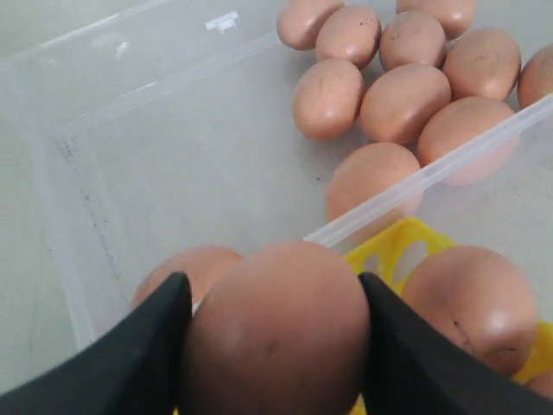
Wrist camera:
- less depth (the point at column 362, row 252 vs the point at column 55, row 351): The point at column 362, row 252
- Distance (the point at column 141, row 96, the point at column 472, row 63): 24.7 cm
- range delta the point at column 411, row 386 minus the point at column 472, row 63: -17.4 cm
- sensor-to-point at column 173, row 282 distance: 10.8 cm
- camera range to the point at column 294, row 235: 23.8 cm
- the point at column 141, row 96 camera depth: 35.2 cm
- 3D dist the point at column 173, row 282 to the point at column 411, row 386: 6.1 cm
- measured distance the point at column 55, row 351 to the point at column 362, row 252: 16.2 cm
